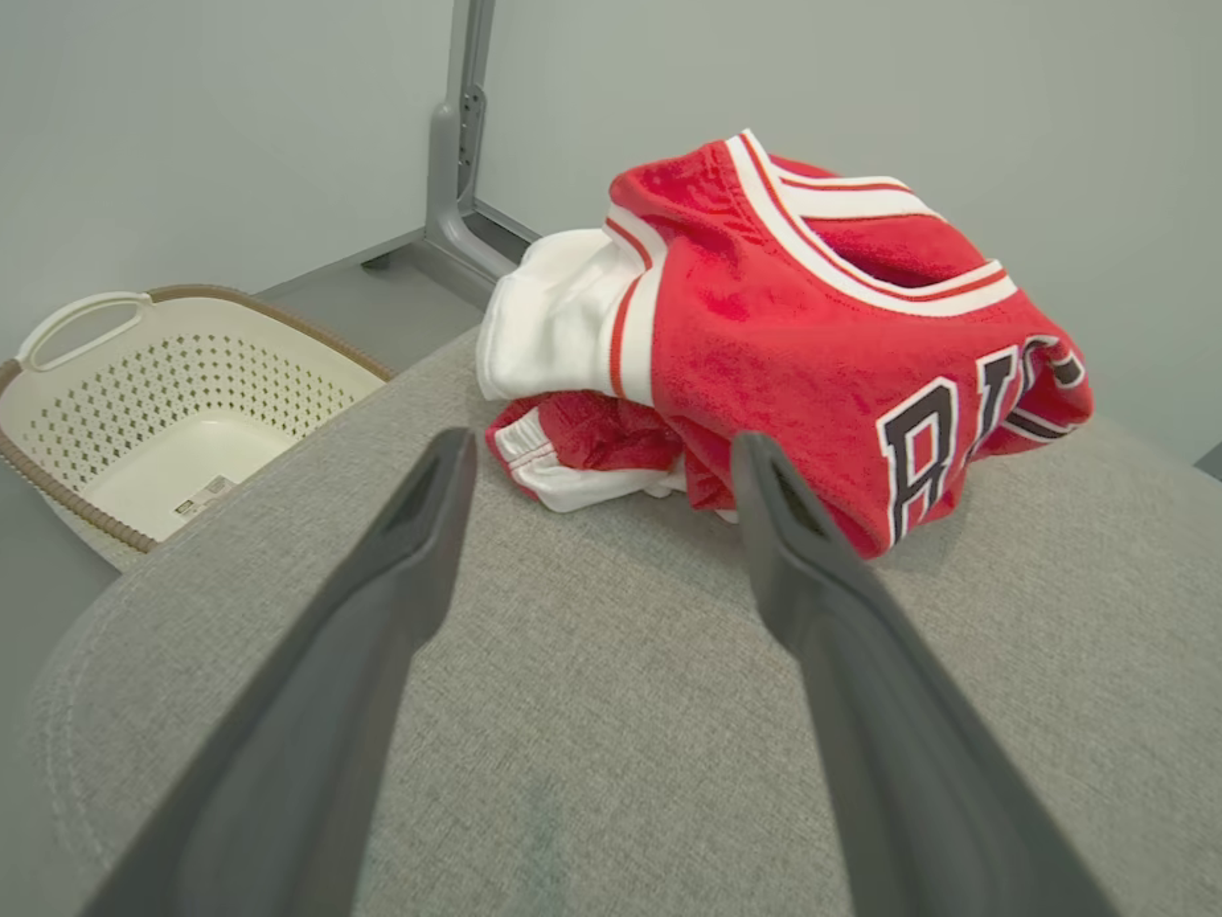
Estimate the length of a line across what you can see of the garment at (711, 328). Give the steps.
Actual size: about 20.9 cm
Edges: (494, 297), (1088, 384)
Size in the image = sqrt((1088 - 494)^2 + (384 - 297)^2) = 600 px
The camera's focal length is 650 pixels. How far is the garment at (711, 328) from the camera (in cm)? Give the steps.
Distance = focal length * actual size / size in the image = 650 * 20.9 / 600 = 22.6 cm
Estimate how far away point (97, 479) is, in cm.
58.8
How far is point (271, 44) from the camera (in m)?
0.559
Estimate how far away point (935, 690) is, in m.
0.063
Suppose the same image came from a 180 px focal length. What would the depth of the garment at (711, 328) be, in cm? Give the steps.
Distance = focal length * actual size / size in the image = 180 * 20.9 / 600 = 6.3 cm
